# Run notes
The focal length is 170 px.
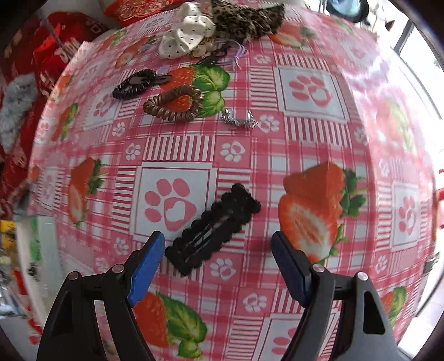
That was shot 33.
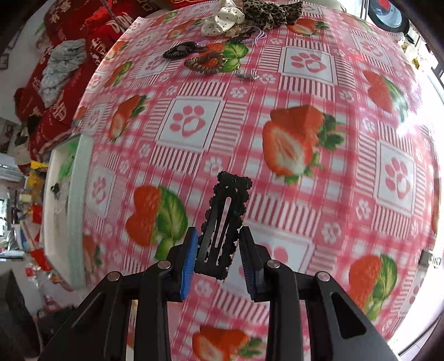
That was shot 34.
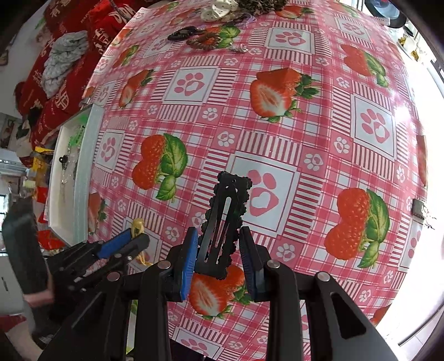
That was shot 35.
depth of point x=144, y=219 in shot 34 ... 19 centimetres
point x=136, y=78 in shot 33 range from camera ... 16 centimetres
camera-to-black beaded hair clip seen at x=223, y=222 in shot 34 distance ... 12 centimetres
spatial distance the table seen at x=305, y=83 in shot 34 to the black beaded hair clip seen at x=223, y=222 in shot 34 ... 18 centimetres
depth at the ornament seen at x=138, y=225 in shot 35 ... 19 centimetres
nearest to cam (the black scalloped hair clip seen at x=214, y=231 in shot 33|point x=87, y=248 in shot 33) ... The black scalloped hair clip seen at x=214, y=231 in shot 33
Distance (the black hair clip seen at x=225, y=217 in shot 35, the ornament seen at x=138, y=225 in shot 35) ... 12 centimetres
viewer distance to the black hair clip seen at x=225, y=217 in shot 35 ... 13 centimetres
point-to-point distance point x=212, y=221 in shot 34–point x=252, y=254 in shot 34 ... 4 centimetres
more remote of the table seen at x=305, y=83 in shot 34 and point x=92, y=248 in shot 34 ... Point x=92, y=248 in shot 34
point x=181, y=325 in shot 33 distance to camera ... 12 centimetres
